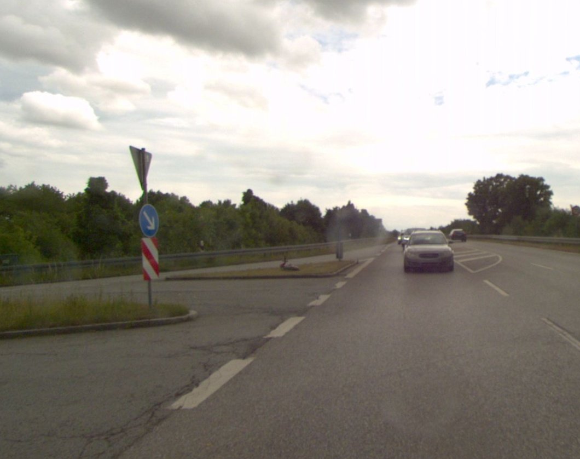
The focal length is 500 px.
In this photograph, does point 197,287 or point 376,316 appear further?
point 197,287

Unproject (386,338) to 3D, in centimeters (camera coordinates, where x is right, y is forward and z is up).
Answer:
(152, 746, -166)

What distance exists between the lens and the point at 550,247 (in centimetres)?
2935

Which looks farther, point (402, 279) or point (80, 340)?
point (402, 279)

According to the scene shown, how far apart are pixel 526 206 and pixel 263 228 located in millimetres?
33654

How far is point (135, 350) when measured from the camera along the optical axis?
7.92 m

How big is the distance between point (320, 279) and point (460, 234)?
4208 cm

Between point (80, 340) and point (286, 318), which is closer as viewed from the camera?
point (80, 340)

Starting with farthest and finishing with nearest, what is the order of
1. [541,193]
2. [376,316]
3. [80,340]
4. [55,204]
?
[55,204] > [541,193] > [376,316] > [80,340]

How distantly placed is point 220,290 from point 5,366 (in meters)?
8.11

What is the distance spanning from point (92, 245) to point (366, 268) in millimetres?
22314

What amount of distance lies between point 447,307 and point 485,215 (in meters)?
65.2

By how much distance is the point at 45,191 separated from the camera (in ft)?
262

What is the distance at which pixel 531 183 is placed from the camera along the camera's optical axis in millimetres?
59654

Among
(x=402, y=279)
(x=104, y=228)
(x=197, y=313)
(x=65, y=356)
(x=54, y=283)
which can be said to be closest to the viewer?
(x=65, y=356)

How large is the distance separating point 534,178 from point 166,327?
202ft

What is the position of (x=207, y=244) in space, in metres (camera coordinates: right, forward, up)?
(-4.51, 32.25, -0.90)

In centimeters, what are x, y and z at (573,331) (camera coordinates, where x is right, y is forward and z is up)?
(435, 684, -157)

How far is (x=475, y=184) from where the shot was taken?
2799 inches

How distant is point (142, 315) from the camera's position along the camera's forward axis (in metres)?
9.94

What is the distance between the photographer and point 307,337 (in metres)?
8.03

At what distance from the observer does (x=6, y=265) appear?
78.3ft

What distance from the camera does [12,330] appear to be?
9.06 meters
